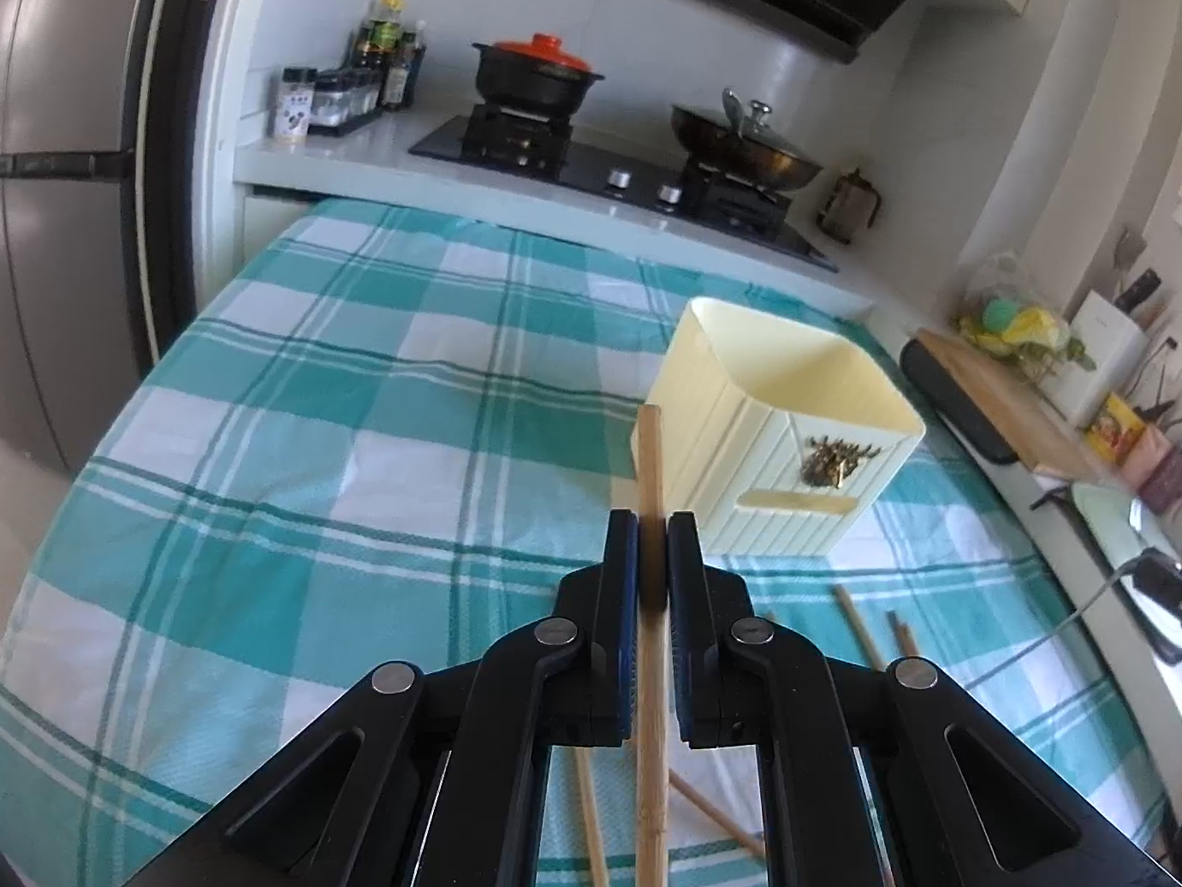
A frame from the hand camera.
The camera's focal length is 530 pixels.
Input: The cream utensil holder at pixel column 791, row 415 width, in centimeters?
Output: Close to 17.4 cm.
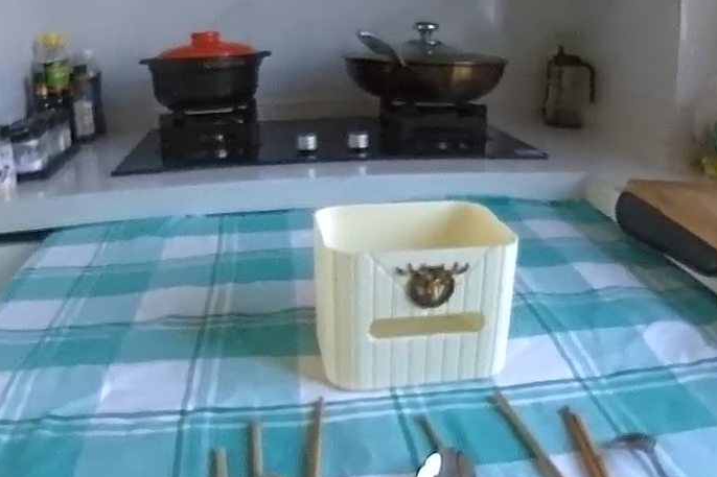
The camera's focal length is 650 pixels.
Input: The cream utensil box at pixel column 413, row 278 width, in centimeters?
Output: Close to 16.2 cm.
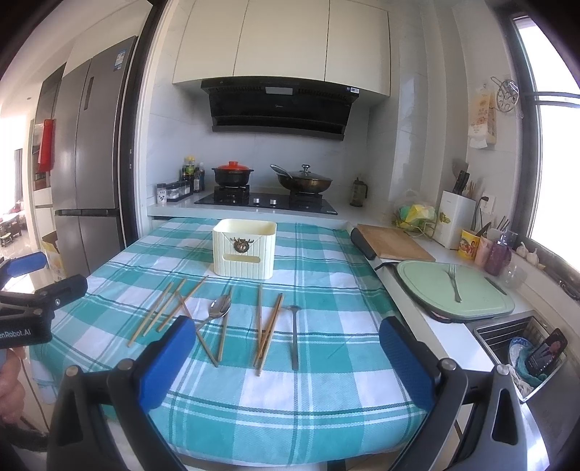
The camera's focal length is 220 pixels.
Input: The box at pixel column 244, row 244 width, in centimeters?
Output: Close to 15.7 cm.
